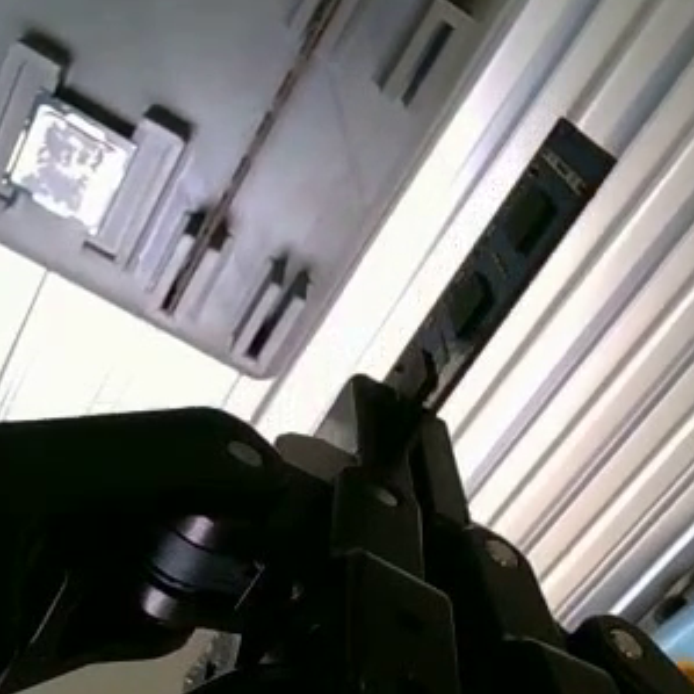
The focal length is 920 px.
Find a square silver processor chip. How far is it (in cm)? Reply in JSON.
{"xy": [73, 161], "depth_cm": 32.4}
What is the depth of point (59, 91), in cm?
32.3
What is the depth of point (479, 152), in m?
0.336
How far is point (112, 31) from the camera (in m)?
0.313
